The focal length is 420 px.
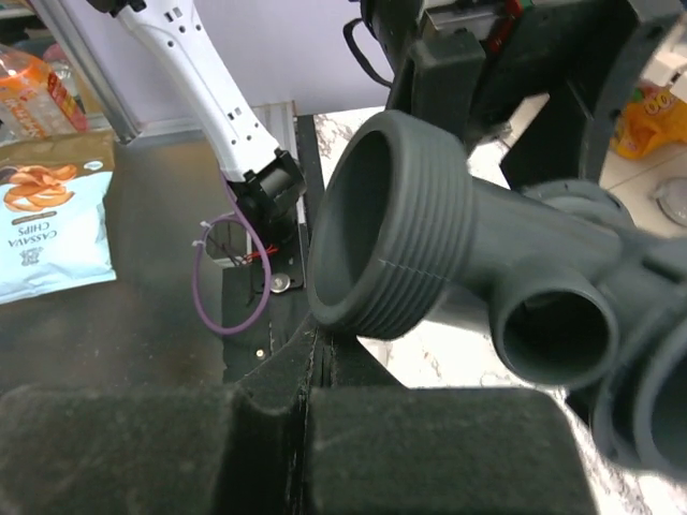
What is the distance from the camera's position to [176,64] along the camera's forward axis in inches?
16.36

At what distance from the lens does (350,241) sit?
123 millimetres

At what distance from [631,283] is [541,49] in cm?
10.1

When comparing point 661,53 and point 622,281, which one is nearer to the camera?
point 622,281

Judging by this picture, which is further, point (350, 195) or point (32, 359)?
point (32, 359)

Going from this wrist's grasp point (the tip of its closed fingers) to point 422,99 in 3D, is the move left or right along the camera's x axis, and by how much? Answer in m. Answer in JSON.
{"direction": "right", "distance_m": 0.030}

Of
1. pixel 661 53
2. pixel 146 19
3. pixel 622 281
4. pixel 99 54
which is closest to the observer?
pixel 622 281

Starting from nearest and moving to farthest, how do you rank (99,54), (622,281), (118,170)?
(622,281) < (99,54) < (118,170)

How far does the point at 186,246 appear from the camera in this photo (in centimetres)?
61.8

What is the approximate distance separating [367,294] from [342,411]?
5.7 centimetres

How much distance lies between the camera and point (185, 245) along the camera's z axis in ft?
2.031

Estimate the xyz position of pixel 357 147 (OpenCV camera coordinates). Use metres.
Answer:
(0.003, -0.030, 0.112)

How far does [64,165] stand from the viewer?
65.7 centimetres

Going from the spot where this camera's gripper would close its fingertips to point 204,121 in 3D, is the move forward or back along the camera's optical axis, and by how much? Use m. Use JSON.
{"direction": "forward", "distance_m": 0.306}

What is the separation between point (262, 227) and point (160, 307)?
0.578 ft

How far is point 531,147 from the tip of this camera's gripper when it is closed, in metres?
0.132

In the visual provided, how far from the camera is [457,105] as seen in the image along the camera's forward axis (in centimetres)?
14.1

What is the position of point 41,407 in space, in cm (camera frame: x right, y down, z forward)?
(-2.5, 1.2, 3.4)

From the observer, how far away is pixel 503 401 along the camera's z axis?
1.33 inches

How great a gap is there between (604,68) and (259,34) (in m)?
0.623

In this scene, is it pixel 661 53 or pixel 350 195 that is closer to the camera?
pixel 350 195

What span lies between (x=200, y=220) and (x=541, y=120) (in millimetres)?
549

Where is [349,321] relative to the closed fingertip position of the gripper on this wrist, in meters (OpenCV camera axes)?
(0.007, -0.005, -0.049)

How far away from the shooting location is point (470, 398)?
34mm

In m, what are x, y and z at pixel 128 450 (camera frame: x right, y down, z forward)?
(-0.017, 0.014, 0.032)

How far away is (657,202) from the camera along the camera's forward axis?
59.2cm

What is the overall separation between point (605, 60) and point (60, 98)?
2.529 feet
